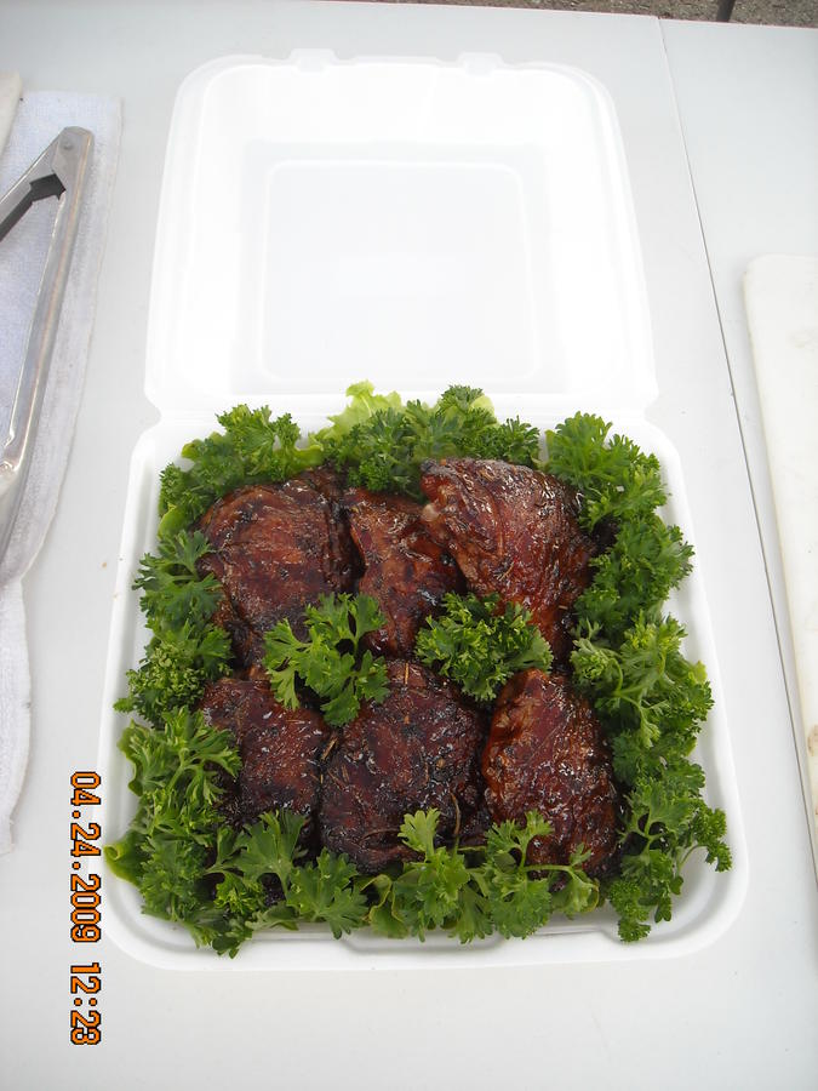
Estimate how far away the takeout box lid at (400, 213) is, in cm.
56.4
